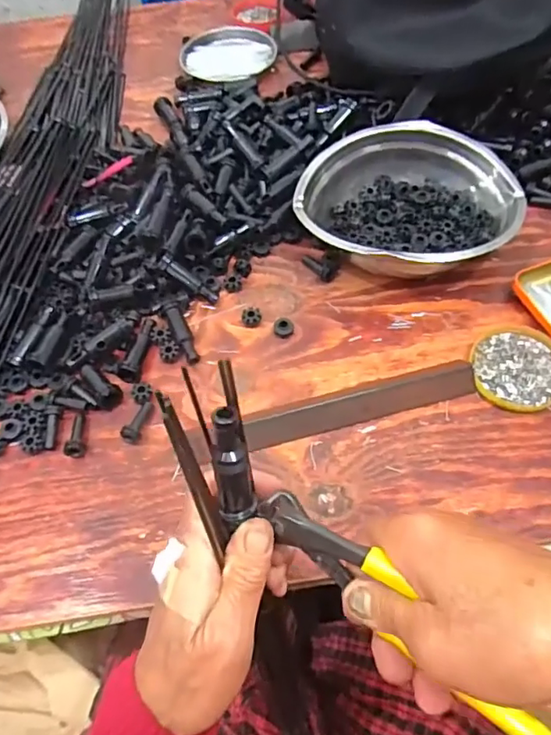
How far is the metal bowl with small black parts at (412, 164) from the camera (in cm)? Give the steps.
Opposite edges: (291, 204), (527, 204)
Actual size ≈ 24.5 cm
Size in pixels = 527 - 291 = 236 px
Focal length ≈ 540 px
Distance from the camera = focal length × actual size / size in pixels = 540 × 24.5 / 236 = 56.1 cm
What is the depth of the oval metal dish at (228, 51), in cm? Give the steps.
Opposite edges: (179, 52), (277, 52)
Actual size ≈ 13.9 cm
Size in pixels = 277 - 179 = 98 px
Distance from the camera = focal length × actual size / size in pixels = 540 × 13.9 / 98 = 76.6 cm
